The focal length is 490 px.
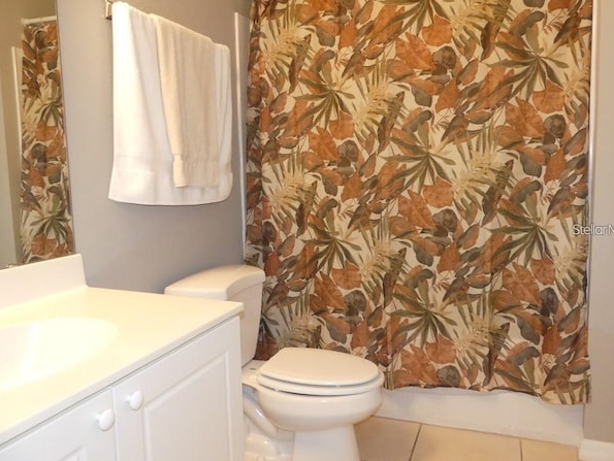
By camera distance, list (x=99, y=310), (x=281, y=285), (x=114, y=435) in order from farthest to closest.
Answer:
(x=281, y=285) > (x=99, y=310) > (x=114, y=435)

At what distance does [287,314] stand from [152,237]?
2.66 ft

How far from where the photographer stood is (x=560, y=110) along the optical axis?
73.7 inches

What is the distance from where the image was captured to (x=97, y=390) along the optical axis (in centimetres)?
81

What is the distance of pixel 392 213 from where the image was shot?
2.11 metres

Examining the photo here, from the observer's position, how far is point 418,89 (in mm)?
2023

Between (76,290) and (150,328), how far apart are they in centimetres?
47

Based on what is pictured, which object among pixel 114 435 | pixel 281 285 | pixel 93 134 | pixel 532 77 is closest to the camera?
pixel 114 435

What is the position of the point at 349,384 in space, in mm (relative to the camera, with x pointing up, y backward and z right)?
(-523, -1680, 144)

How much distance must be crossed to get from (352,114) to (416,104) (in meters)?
0.27

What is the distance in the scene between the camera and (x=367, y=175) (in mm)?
2128

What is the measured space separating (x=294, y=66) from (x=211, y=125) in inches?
21.6

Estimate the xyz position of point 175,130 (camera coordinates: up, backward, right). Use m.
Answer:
(0.33, -1.64, -0.44)

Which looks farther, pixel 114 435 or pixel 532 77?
pixel 532 77

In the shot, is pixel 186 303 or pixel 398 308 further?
pixel 398 308

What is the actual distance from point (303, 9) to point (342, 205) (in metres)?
0.88

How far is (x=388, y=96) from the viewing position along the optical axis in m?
2.07

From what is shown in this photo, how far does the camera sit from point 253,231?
233 centimetres

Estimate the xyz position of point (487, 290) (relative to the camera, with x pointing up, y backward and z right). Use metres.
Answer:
(-0.24, -2.02, 0.74)

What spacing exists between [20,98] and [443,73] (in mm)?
1507

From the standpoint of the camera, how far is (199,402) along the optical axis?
1.09 meters

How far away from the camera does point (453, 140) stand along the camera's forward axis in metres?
2.00
